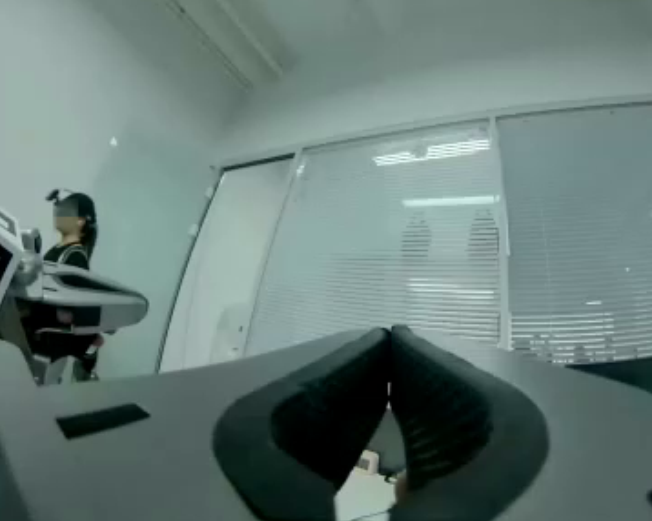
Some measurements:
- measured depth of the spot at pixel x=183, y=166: 2.34 meters
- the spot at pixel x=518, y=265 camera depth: 0.97 meters
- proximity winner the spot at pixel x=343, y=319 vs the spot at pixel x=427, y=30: The spot at pixel x=343, y=319
